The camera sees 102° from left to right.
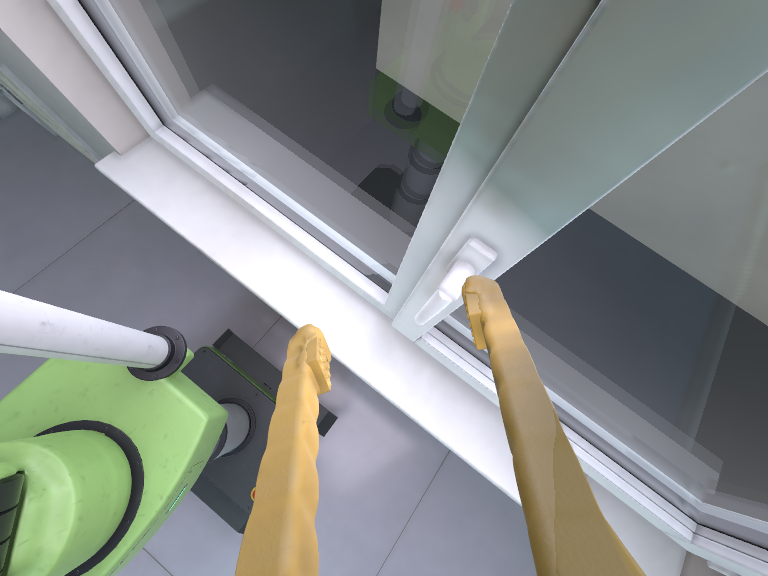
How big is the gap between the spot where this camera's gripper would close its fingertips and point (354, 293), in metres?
0.56

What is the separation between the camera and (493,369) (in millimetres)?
96

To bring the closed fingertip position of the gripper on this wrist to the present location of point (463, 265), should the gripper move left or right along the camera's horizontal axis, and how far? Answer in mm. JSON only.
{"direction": "right", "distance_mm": 67}

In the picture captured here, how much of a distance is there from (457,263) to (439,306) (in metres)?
0.04

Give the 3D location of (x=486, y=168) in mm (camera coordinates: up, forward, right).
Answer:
(90, 234, 77)

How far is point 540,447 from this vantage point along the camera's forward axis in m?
0.07

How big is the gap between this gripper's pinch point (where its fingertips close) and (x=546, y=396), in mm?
102

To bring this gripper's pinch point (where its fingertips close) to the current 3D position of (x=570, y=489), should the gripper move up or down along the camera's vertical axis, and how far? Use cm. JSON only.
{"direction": "down", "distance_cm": 1.7}

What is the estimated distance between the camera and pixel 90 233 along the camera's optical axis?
1544 millimetres

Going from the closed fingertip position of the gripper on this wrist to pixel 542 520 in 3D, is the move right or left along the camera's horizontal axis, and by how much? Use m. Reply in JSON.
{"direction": "right", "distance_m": 0.021}

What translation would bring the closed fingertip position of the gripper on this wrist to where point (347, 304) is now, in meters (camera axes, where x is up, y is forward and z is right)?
(-0.020, 0.548, -0.090)

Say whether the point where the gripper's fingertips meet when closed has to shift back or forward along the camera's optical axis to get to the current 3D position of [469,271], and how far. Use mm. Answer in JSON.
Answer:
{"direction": "forward", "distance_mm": 110}

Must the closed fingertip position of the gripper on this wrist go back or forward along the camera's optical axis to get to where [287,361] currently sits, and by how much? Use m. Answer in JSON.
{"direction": "back", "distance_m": 0.026}

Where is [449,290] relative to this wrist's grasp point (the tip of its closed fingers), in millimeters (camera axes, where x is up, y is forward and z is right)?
(16, 103, 52)

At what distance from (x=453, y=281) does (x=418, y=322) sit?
0.391 ft

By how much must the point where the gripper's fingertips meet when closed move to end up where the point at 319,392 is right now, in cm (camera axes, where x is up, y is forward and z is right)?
(-2.9, -3.2, -3.5)

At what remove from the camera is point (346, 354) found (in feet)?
2.25

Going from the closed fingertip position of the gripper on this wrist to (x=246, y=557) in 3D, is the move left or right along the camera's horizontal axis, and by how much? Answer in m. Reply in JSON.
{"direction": "left", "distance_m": 0.033}

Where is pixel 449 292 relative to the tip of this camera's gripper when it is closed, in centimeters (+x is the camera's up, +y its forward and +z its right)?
(1.5, 10.4, 5.2)
